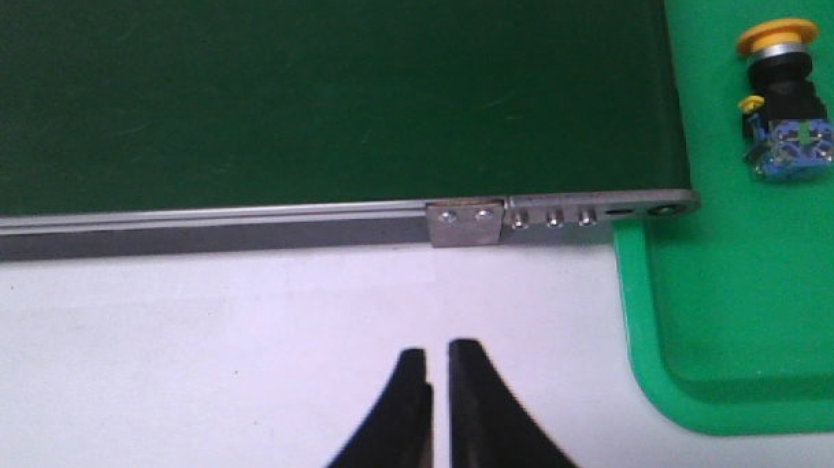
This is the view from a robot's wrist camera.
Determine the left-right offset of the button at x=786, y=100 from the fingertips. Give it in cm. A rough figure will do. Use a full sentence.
The lateral shift required before the jaws line up with the button at x=786, y=100 is 17 cm to the right.
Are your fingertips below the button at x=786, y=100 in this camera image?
Yes.
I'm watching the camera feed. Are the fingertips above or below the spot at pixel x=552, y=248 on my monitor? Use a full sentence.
In the photo, the fingertips are below the spot at pixel x=552, y=248.
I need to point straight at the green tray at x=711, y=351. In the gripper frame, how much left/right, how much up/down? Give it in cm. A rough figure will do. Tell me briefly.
Move 13 cm to the right and 10 cm down.
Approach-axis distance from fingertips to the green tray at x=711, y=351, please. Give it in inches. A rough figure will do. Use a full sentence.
To be level with the green tray at x=711, y=351, the gripper must still advance 7 in.
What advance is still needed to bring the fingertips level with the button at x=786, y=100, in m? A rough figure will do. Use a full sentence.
The remaining forward travel before the fingers are even with the button at x=786, y=100 is 0.22 m.
